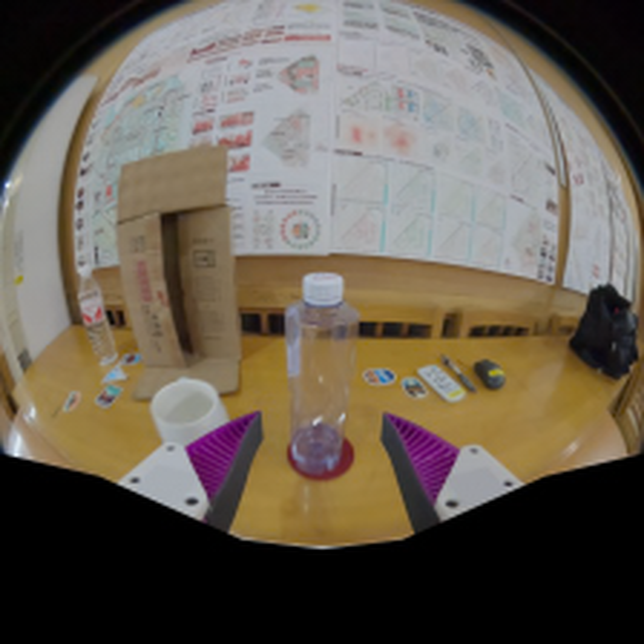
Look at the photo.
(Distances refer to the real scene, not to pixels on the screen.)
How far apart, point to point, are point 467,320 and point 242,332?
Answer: About 62.0 cm
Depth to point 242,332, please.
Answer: About 65.2 cm
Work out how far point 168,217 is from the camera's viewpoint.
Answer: About 35.9 cm
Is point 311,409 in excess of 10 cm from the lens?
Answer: Yes
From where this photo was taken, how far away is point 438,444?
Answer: About 10.5 cm
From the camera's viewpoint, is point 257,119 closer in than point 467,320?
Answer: Yes
